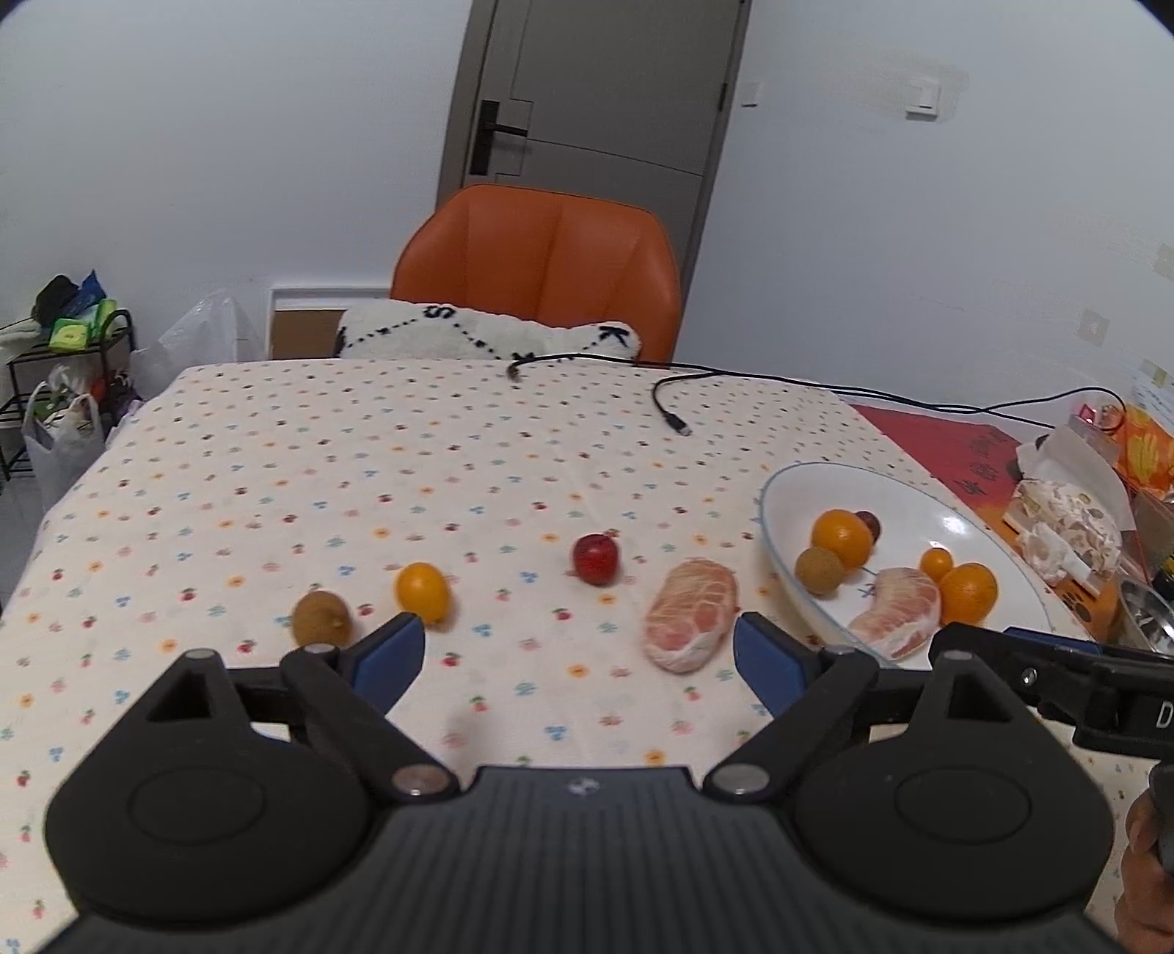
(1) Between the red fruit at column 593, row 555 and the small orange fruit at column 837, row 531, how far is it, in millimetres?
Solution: 142 mm
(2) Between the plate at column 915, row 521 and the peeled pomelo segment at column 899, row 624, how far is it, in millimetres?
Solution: 130 mm
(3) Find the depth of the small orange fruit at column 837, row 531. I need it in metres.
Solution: 0.287 m
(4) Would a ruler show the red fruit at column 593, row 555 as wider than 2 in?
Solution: no
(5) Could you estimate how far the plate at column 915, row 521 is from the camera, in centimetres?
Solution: 34.1 cm
